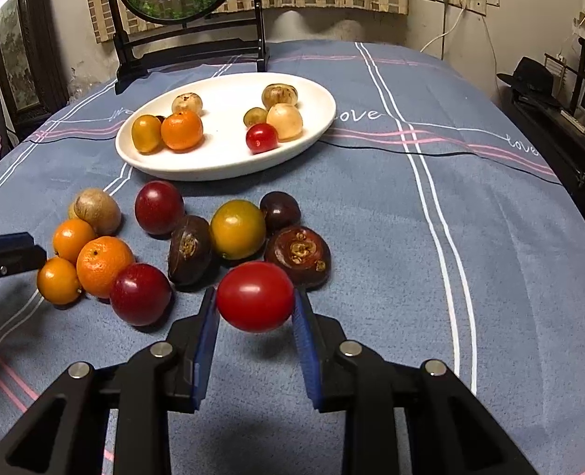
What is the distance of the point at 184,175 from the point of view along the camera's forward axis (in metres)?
0.221

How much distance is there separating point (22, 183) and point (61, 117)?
0.228m

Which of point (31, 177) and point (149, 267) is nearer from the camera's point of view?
point (149, 267)

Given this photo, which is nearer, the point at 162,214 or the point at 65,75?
the point at 162,214

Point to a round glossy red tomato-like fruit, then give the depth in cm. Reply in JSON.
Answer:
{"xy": [254, 296], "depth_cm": 10.6}

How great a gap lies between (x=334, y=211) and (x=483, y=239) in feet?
0.415

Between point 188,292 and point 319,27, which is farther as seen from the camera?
point 319,27

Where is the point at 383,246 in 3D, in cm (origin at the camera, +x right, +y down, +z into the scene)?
(6.5, 0.7, 19.7)

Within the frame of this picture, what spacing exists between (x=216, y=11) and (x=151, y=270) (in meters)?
1.130

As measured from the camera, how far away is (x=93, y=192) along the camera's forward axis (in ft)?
0.617

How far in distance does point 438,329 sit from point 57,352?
0.245 meters

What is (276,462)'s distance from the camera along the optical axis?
0.105 metres

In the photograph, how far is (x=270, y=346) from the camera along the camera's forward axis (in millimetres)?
152

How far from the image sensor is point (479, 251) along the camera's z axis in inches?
7.34

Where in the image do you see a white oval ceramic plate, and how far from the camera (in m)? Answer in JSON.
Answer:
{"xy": [307, 143], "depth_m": 0.238}

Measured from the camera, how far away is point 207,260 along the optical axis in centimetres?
16.1

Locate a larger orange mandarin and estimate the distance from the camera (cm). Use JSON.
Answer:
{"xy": [104, 266], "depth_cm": 15.5}

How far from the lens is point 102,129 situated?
0.358m

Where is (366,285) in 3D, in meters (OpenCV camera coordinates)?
(0.047, 0.031, 0.176)

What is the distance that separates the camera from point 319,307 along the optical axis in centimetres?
16.8
